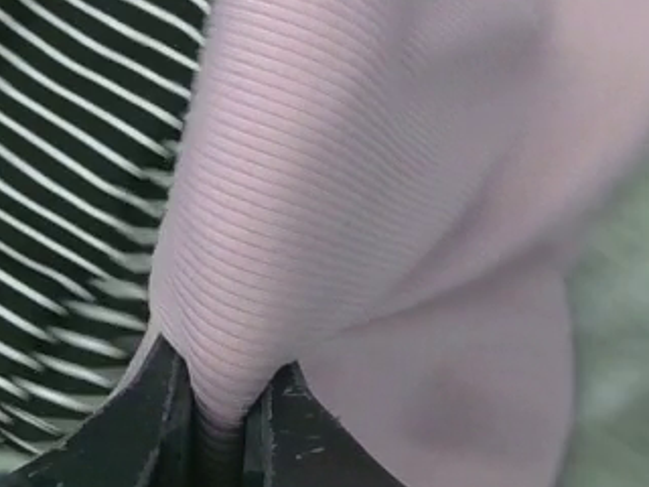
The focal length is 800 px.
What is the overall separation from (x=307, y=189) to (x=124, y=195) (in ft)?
0.52

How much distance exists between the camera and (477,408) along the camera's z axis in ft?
0.70

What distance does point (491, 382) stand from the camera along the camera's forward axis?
0.715ft

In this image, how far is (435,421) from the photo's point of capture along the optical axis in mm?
200

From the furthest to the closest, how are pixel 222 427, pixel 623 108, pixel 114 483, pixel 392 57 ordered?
pixel 623 108
pixel 392 57
pixel 222 427
pixel 114 483

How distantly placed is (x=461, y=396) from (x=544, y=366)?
0.137ft

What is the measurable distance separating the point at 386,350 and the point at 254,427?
0.09 metres

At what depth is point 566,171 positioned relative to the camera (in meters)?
0.22

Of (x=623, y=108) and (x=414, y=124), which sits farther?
(x=623, y=108)

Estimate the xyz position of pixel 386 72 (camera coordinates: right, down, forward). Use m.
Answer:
(0.009, -0.025, 0.117)

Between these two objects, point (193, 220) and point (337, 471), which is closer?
point (337, 471)

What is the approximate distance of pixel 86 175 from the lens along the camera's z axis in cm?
25.7

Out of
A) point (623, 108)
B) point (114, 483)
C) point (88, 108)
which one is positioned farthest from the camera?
point (88, 108)

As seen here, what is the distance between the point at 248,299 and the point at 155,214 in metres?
0.15

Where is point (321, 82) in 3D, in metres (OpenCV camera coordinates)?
(-0.001, -0.022, 0.108)

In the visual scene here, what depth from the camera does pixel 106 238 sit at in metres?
0.25

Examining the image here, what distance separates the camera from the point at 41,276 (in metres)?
0.25

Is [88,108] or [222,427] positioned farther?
[88,108]

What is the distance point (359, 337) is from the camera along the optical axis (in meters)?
0.17

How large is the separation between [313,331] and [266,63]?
0.04 metres

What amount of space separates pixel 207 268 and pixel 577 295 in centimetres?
17.8

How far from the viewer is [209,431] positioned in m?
0.09

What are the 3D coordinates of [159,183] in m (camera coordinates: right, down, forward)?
(-0.054, -0.020, 0.257)
